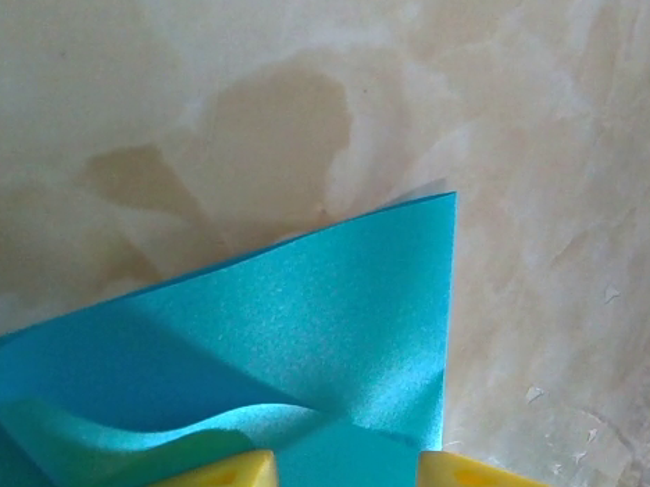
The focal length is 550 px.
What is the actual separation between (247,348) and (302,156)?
2.9 centimetres

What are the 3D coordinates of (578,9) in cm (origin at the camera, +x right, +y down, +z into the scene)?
(5.7, -5.2, 12.3)

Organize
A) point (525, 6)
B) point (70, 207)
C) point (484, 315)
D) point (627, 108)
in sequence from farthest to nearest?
point (627, 108) → point (484, 315) → point (525, 6) → point (70, 207)

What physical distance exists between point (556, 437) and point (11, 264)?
19.1 cm

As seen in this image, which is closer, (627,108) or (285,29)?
(285,29)

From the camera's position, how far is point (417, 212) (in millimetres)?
100

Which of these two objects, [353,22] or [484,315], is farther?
[484,315]

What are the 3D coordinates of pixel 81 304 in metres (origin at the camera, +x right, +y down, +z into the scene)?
(-0.028, 0.007, 0.064)

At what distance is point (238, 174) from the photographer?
74 millimetres

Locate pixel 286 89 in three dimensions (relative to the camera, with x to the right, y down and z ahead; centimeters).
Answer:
(-0.5, -2.1, 7.6)

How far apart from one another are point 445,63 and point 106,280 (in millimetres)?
67

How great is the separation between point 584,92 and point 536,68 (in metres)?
0.026

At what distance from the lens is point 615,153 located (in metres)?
0.160

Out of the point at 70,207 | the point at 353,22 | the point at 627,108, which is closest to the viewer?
the point at 70,207

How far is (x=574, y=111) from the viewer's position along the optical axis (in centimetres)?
13.5

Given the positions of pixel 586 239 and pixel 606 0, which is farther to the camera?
pixel 586 239

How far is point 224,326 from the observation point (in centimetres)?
7.6

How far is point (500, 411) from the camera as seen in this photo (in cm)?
15.1

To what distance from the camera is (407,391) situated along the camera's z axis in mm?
109

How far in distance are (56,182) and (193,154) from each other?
0.016 meters

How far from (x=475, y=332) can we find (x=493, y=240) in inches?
0.90

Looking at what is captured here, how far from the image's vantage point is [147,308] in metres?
0.069

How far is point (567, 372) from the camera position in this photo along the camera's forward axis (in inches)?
7.11
